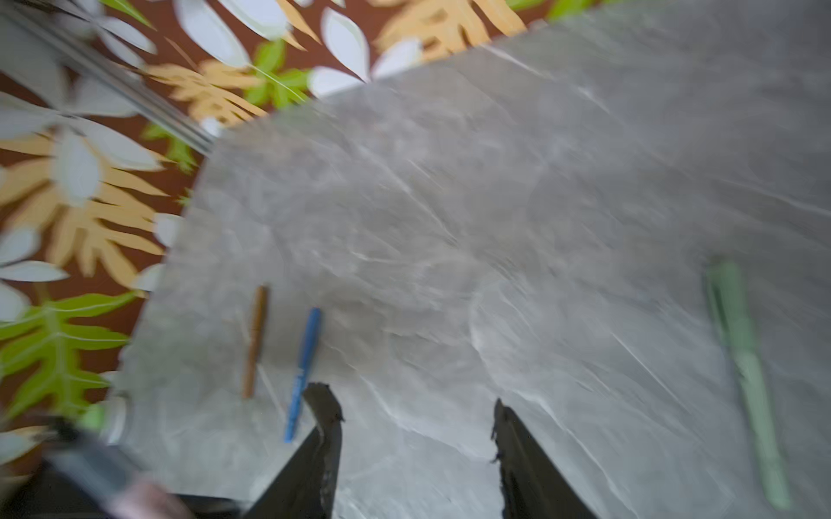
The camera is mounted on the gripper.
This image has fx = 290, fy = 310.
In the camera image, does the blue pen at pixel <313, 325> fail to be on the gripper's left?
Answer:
no
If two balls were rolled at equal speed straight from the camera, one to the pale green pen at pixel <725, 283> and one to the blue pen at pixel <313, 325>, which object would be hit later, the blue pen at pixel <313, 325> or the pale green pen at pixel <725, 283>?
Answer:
the blue pen
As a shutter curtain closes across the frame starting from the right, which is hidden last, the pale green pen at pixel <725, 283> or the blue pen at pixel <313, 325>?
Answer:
the blue pen
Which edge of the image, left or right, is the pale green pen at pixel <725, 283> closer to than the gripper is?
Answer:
right
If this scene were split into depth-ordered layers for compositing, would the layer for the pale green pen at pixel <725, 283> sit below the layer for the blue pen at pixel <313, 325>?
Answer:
no
